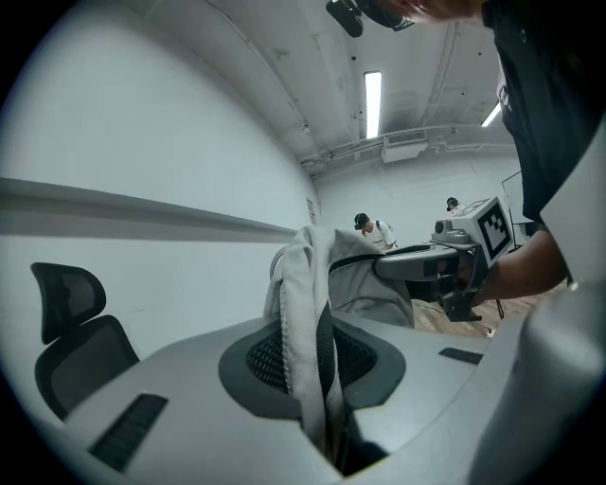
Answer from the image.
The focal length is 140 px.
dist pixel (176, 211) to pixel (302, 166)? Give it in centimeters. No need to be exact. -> They're about 264 centimeters apart.
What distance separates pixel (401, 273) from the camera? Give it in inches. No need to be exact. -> Looks like 6 inches.
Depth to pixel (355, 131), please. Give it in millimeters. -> 2037 millimeters.
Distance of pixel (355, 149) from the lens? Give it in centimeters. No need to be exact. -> 245 centimeters, roughly.
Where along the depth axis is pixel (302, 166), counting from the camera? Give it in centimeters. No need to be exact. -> Roughly 274 centimeters.
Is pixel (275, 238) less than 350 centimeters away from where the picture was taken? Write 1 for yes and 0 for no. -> 1
